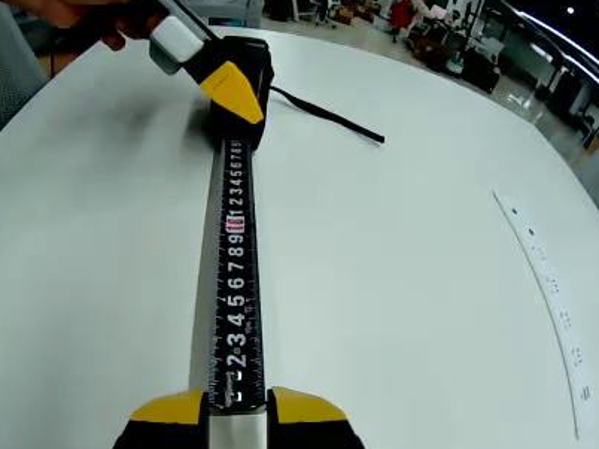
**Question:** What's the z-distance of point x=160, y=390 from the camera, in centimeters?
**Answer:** 12.7 centimeters.

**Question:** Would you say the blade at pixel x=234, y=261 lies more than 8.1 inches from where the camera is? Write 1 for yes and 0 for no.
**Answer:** 0

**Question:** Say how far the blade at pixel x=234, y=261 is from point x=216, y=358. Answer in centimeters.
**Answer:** 5.3 centimeters.

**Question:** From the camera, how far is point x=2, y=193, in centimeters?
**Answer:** 16.8 centimeters.

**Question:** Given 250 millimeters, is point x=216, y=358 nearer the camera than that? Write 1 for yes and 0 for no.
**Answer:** 1

